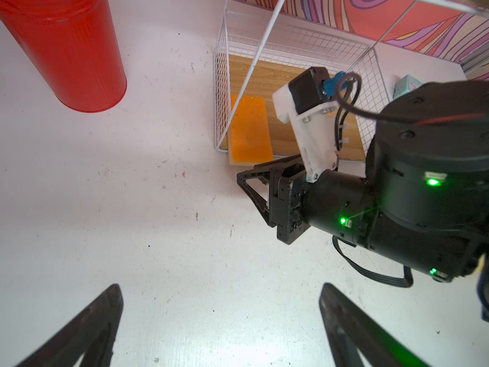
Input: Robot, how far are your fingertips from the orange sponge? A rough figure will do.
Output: 26cm.
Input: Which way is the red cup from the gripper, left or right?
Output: Left.
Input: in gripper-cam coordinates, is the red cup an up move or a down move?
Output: Up.
